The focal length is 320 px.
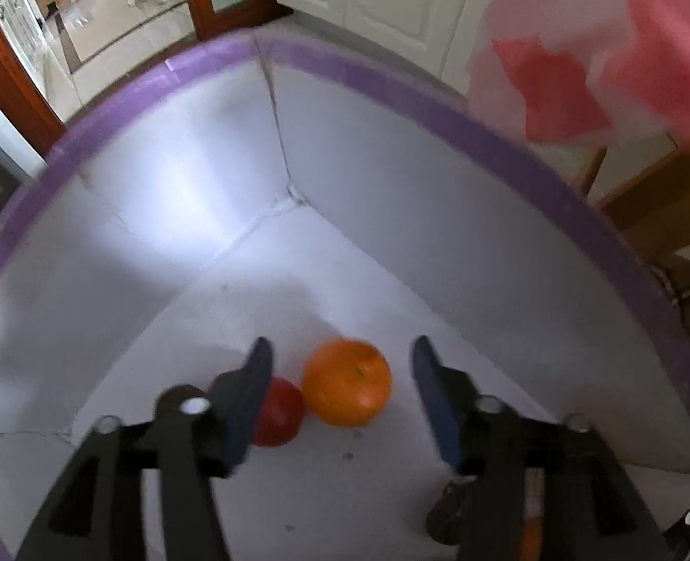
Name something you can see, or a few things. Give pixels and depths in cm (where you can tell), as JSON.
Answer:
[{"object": "wooden chair", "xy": [664, 205]}, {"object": "pink-and-white cloth", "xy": [654, 54]}, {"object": "red fruit", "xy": [281, 411]}, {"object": "orange", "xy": [348, 383], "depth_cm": 12.6}, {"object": "dark fruit", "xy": [175, 395]}]

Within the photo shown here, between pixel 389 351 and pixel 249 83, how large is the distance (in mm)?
144

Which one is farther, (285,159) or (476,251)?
(285,159)

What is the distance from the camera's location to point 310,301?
0.171 meters

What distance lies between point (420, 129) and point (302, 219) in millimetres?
114

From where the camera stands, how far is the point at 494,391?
16.2 cm

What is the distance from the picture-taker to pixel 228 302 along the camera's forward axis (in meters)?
0.169

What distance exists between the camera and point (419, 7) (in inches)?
22.92

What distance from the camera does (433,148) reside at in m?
0.082

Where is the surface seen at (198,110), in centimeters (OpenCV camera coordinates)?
(-5.3, -6.1, 9.4)

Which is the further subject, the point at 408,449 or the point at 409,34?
the point at 409,34

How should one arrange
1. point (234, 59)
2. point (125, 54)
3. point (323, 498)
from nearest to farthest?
point (234, 59) < point (323, 498) < point (125, 54)

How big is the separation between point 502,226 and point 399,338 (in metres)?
0.096

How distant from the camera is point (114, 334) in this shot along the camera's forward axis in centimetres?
13.6

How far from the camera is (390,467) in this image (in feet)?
0.486

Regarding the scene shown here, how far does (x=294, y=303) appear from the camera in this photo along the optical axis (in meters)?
0.171

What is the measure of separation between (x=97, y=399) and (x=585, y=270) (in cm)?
24.7

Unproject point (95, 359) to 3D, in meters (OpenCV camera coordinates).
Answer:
(-0.137, 0.046, 0.132)
